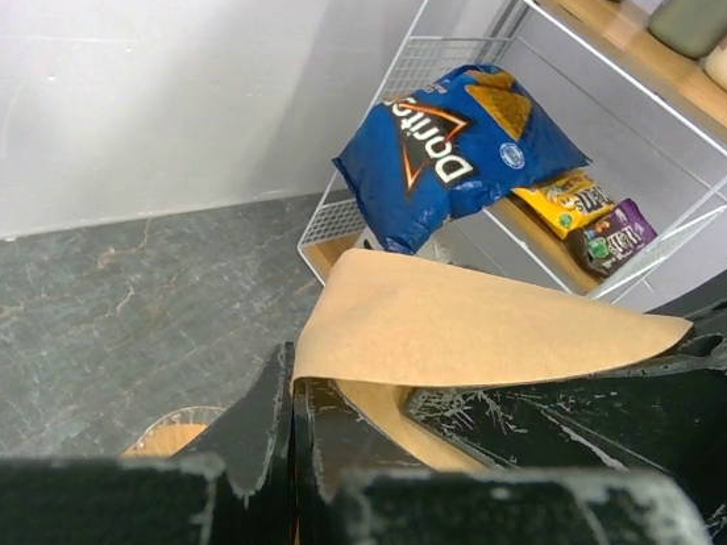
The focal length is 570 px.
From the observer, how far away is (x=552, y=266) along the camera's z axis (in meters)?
0.534

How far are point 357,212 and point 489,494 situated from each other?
0.767 metres

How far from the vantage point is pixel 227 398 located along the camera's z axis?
1.915 ft

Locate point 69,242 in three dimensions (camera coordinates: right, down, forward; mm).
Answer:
(-341, -35, 627)

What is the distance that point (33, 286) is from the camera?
1.875ft

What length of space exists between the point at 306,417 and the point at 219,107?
2.030 ft

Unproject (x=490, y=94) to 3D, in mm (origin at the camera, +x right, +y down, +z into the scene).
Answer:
(128, -183, 606)

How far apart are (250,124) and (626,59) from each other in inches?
16.52

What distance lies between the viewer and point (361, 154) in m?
0.612

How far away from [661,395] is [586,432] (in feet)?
0.070

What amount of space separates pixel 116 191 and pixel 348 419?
63.8 cm

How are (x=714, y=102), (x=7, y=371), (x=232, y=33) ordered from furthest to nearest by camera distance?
(x=232, y=33) > (x=7, y=371) > (x=714, y=102)

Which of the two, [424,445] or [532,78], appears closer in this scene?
[424,445]

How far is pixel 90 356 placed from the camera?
0.548 meters

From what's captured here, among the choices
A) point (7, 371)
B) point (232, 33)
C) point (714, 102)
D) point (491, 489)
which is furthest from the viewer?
point (232, 33)

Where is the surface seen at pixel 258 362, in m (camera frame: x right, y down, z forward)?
(-0.119, 0.102, 0.629)

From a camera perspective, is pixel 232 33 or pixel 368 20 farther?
pixel 368 20

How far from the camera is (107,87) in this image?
0.547 metres

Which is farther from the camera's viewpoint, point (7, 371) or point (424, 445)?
point (7, 371)

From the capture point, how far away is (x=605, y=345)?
157 mm

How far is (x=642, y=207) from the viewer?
2.159ft

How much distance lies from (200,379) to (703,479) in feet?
1.663

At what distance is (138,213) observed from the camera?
697mm
